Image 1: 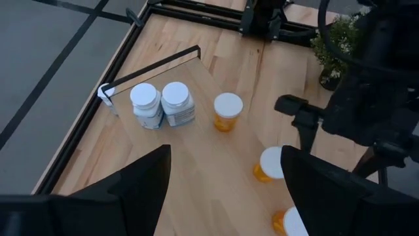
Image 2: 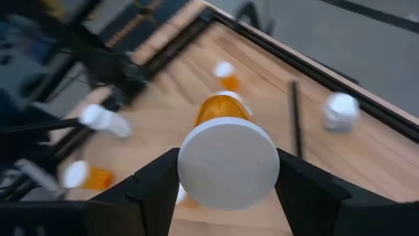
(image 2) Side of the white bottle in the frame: left.
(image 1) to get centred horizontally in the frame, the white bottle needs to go right.
